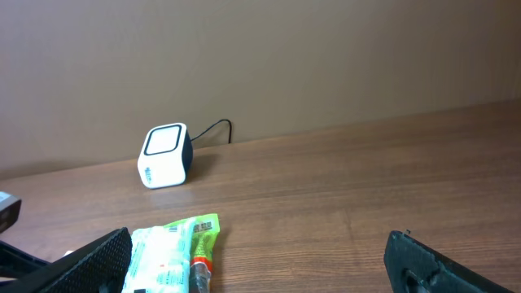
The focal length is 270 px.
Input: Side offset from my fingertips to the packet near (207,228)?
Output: Left by 6.8 centimetres
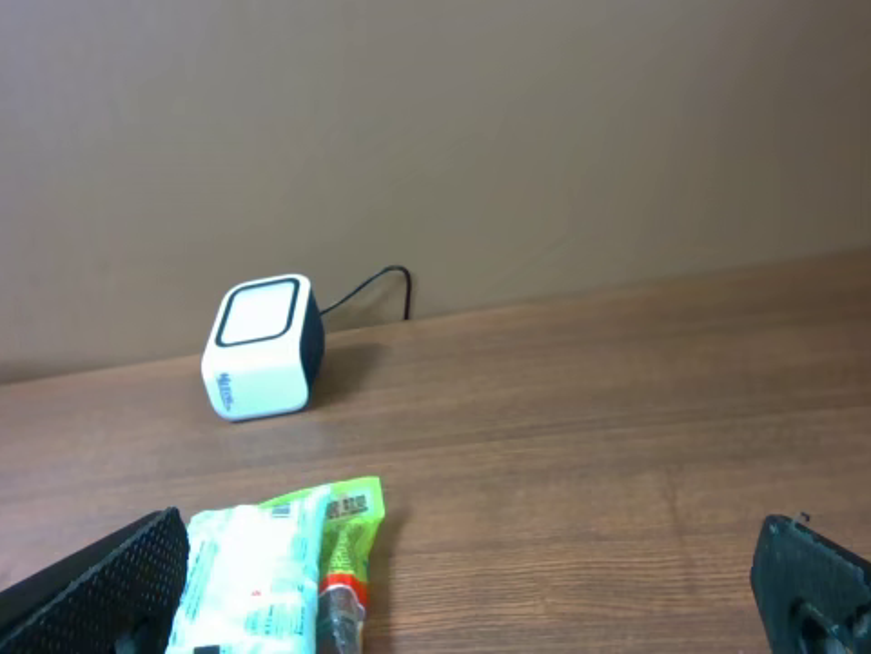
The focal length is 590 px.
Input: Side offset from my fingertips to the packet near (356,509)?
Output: Left by 6.8 centimetres
